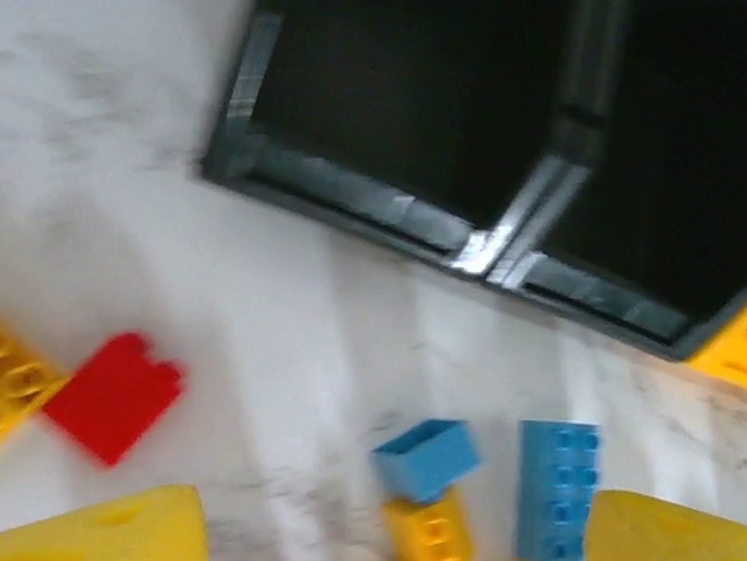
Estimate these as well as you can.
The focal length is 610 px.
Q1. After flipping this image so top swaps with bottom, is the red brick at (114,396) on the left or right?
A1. left

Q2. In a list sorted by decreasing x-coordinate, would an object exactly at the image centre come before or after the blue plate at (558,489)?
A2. after

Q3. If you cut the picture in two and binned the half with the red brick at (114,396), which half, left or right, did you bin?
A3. left

